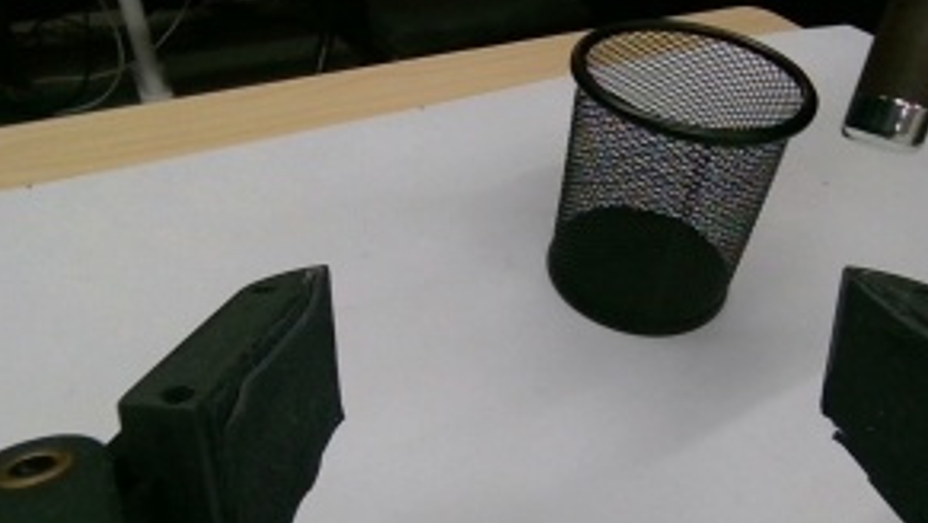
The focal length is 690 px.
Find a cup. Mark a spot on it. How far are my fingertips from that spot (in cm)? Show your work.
Where the fingertips would meet: at (600, 321), depth ≈ 11.2 cm
Cup: at (696, 103), depth ≈ 30.0 cm
Forward = object depth - fingertip depth = 30.0 - 11.2 = 18.8 cm
Right of the fingertips ≈ 5.9 cm
Down from the fingertips ≈ -9.1 cm
Total distance = √(forward² + right² + down²) = √(18.8² + 5.9² + (-9.1)²) = 21.7 cm
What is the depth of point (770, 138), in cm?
22.9
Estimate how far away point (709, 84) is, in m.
0.292
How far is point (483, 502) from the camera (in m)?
0.229
